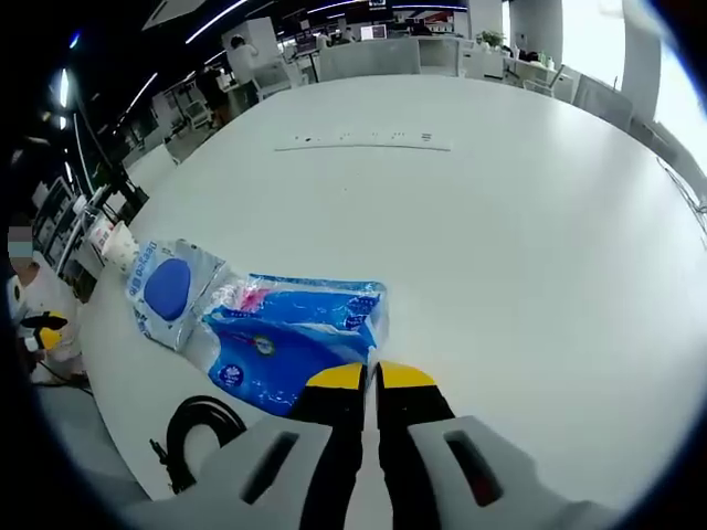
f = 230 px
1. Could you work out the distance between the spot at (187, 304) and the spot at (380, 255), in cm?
~22.2 centimetres
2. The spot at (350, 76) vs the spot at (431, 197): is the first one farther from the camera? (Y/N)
Y
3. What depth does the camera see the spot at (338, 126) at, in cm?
~44.0 centimetres
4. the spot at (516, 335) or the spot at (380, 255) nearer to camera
The spot at (516, 335)
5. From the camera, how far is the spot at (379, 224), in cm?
~25.4 centimetres
